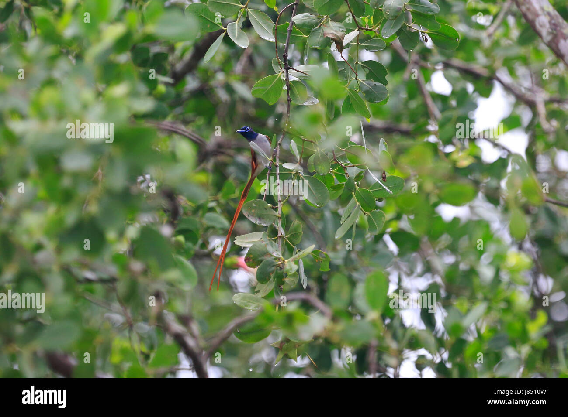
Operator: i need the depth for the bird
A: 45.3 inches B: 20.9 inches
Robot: A
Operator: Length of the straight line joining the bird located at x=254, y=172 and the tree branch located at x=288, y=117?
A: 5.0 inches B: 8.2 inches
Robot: B
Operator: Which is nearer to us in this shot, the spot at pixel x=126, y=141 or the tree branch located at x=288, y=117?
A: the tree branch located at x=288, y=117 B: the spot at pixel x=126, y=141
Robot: B
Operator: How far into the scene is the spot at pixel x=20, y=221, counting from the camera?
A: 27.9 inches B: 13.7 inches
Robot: A
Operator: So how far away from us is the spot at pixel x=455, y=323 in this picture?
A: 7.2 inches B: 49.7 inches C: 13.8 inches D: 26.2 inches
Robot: B
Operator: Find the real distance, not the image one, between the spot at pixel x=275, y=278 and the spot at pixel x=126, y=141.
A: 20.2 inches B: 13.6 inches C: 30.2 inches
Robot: B
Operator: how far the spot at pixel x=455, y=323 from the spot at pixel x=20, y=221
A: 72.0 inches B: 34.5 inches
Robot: B
